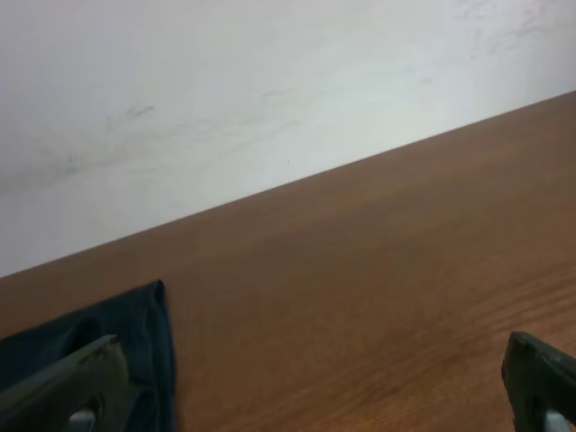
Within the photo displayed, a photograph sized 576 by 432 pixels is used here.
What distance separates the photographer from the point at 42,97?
525 mm

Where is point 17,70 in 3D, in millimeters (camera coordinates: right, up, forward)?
(-335, 181, 507)

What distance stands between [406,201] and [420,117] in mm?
227

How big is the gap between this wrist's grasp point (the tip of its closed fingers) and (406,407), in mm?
206

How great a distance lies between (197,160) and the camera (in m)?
0.60

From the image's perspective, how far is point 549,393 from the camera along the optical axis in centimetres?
7.4

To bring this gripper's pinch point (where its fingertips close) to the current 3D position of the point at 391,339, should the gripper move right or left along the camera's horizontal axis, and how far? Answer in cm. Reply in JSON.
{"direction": "right", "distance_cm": 7.9}

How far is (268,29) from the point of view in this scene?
0.55m

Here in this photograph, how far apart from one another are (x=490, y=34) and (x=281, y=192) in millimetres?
439

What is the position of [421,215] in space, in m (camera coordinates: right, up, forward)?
(0.163, 0.001, 0.463)

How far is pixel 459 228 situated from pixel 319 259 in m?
0.16

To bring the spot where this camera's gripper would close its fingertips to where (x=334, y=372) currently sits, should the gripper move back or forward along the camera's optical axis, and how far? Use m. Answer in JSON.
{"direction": "forward", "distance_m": 0.206}

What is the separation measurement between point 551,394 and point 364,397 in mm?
224

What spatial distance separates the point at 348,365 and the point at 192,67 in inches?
17.45

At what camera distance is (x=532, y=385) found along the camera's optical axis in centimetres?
8.0

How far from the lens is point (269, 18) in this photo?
0.55 metres

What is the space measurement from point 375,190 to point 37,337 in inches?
16.95

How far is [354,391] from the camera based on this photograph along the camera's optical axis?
28.2 centimetres

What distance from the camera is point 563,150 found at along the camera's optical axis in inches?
20.29

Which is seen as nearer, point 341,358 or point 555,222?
point 341,358

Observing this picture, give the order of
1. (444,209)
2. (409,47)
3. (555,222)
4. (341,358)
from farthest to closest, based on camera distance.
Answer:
(409,47), (444,209), (555,222), (341,358)

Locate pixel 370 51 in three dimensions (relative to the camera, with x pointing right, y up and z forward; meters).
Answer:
(0.128, 0.255, 0.593)

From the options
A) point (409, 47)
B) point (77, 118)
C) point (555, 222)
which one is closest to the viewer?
point (555, 222)

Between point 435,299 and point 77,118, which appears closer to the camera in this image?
point 435,299

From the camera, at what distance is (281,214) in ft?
1.83

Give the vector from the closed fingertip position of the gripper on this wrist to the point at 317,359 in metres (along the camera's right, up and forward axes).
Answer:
(0.018, -0.084, 0.222)

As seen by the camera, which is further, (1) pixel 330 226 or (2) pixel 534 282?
(1) pixel 330 226
